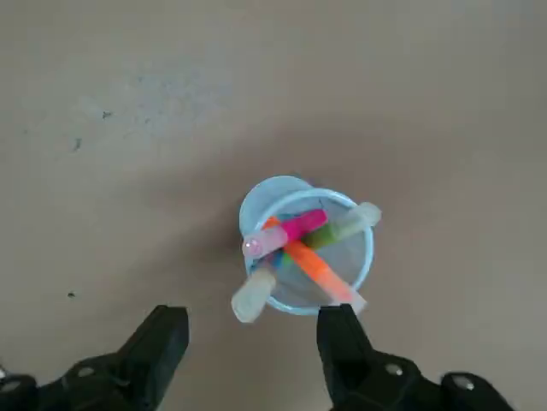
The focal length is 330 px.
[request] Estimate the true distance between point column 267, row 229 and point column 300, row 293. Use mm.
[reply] 63
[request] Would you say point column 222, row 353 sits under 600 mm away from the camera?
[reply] Yes
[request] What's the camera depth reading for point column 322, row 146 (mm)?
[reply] 305
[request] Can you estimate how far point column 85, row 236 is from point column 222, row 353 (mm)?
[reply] 172
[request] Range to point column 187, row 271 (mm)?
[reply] 308
